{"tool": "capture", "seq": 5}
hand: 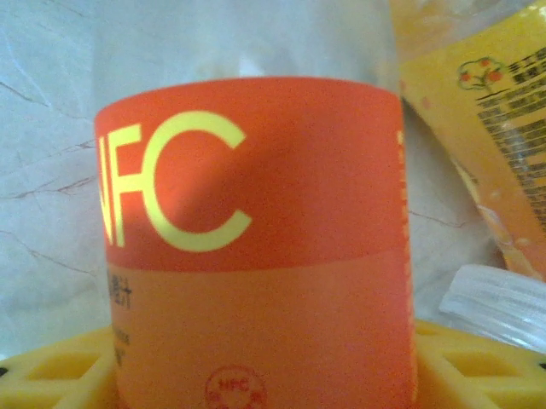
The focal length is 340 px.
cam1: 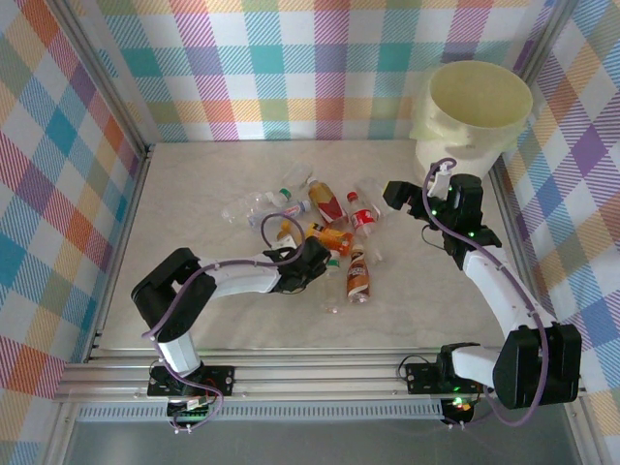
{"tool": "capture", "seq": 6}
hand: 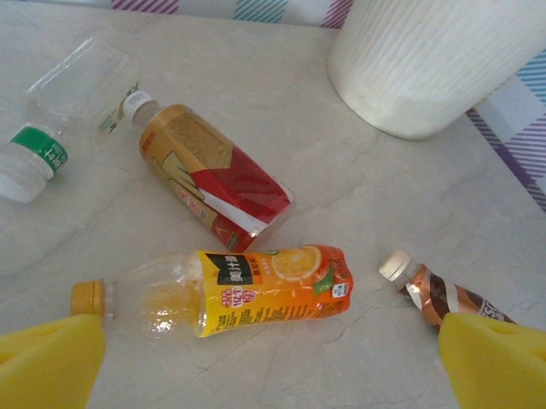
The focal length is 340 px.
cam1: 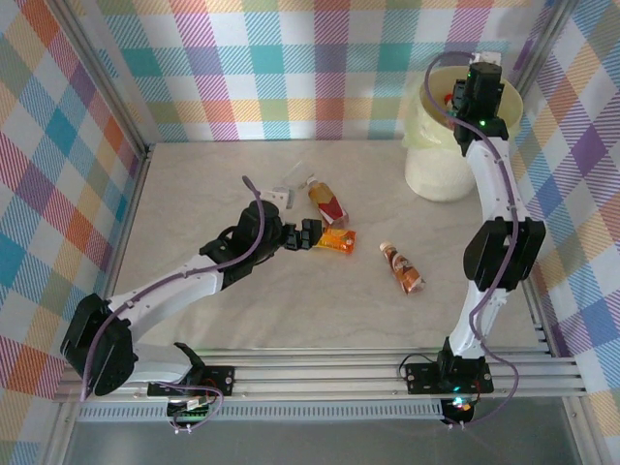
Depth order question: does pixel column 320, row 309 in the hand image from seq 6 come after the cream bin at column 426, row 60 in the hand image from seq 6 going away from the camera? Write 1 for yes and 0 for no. 0
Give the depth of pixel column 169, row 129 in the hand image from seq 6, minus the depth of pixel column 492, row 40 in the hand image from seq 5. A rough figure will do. 0.21 meters
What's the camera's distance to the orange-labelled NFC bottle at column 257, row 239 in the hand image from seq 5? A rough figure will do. 0.05 meters
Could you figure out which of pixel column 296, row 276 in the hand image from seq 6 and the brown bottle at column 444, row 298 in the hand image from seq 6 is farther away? The brown bottle at column 444, row 298 in the hand image from seq 6
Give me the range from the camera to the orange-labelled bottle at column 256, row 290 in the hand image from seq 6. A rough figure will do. 0.24 meters
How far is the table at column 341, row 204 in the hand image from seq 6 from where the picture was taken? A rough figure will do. 0.39 meters
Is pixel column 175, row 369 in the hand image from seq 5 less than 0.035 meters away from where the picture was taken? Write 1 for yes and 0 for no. 0
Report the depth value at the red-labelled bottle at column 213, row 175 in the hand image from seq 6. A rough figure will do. 0.27 meters
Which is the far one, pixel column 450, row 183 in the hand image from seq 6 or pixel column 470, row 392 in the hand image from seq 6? Pixel column 450, row 183 in the hand image from seq 6
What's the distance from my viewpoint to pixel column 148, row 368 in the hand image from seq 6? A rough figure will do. 0.24 meters
